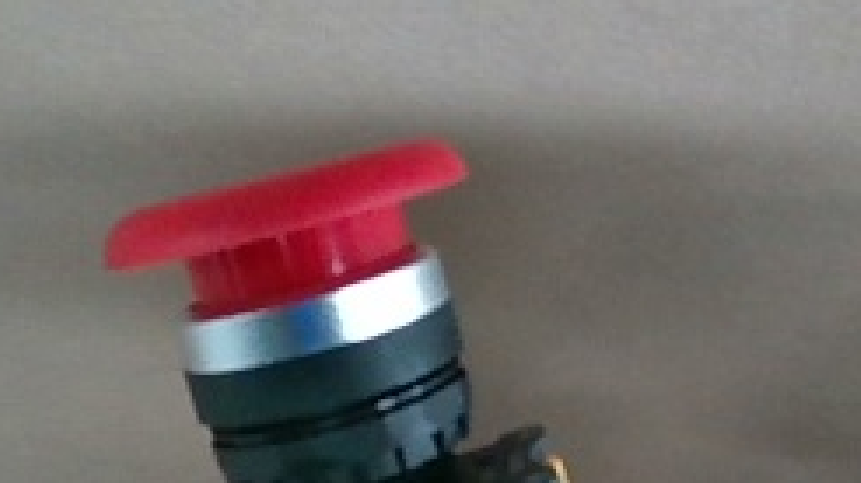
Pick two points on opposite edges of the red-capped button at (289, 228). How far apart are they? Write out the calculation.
True size: about 1.3 cm
Edges: (277, 178), (307, 300)
Size in pixels = sqrt((307 - 277)^2 + (300 - 178)^2) = 126 px
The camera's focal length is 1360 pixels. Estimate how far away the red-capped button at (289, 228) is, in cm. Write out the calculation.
Depth = focal length * true size / size in pixels = 1360 * 1.3 / 126 = 14.0 cm
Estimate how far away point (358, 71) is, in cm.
20.0
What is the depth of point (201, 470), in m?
0.211
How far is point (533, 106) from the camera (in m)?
0.202
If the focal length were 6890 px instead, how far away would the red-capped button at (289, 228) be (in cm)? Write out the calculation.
Depth = focal length * true size / size in pixels = 6890 * 1.3 / 126 = 71.1 cm
